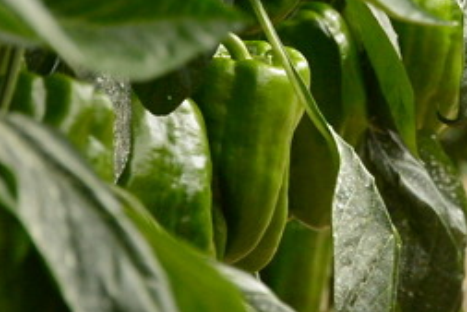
- range to the ripening pepper at (248, 137): 1.26 m
- the spot at pixel (246, 176) distance from lens: 1.26 m
- distance between the spot at pixel (246, 176) and the ripening pepper at (248, 137): 0.02 m
- measured distance the spot at pixel (192, 161) to the spot at pixel (434, 257): 0.22 m
